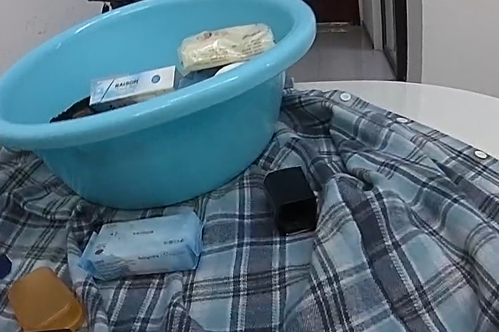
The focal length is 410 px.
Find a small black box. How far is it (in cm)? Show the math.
Location: (288, 189)
Edge pixels: (284, 169), (302, 230)
Apparent size = sqrt((302 - 284)^2 + (230 - 169)^2) = 64 px
True size: about 4.6 cm
Distance from the camera = focal length * true size / apparent size = 410 * 4.6 / 64 = 29.5 cm
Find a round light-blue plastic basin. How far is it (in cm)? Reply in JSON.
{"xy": [174, 147], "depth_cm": 27.3}
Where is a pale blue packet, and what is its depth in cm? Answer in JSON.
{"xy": [152, 246], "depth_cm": 26.4}
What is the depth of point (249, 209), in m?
0.31
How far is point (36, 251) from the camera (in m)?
0.32
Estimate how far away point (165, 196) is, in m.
0.32
